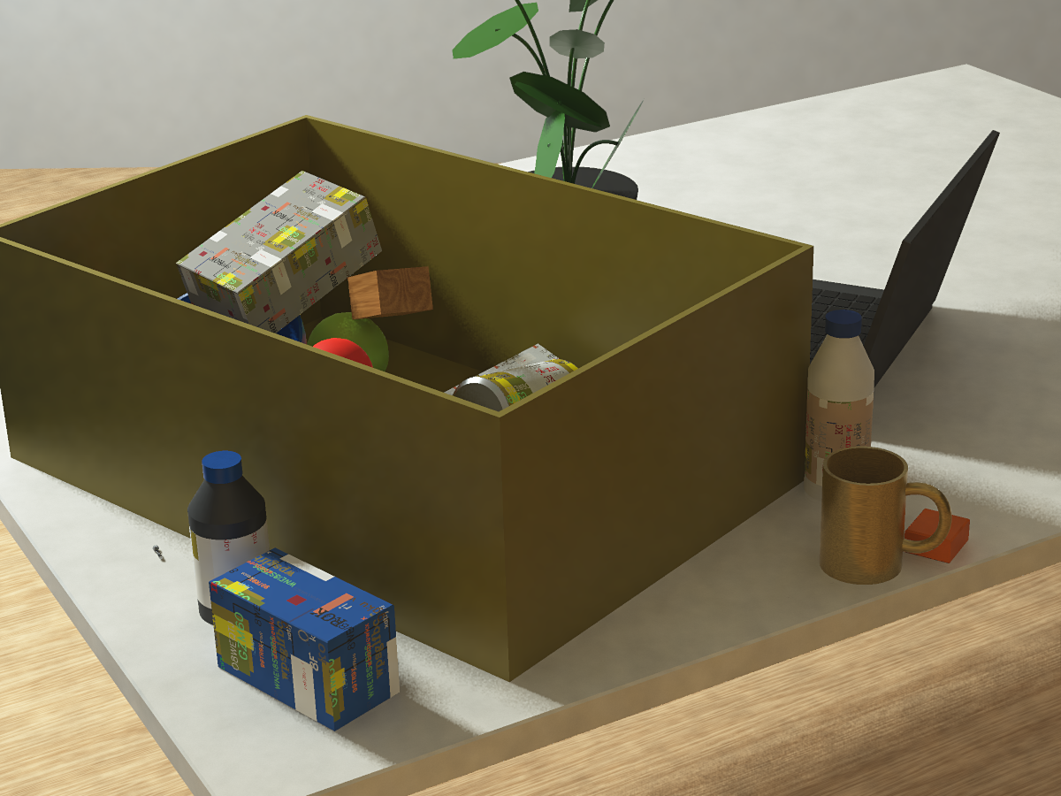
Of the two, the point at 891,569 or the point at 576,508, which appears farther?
the point at 891,569

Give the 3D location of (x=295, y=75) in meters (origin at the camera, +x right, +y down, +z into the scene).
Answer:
(-0.519, -0.712, 4.553)

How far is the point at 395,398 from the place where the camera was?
1.503 meters

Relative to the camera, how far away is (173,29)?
4.518 m

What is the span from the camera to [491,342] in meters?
1.996

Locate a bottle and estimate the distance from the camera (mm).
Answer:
(224,524), 1572 mm

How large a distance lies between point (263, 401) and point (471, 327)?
43.2cm

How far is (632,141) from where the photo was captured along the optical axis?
2639 millimetres

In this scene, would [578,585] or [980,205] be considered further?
[980,205]

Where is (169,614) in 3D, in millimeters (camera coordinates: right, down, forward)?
(-286, 171, 1633)

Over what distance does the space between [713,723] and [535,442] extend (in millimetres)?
1259

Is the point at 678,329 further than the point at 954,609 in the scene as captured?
No

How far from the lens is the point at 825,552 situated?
165.6 centimetres

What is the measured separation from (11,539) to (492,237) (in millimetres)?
1457

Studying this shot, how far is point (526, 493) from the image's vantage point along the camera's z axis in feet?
4.877

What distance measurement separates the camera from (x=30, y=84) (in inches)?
180.55

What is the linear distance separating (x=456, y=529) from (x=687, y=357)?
237 millimetres

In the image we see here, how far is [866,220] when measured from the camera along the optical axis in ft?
7.759
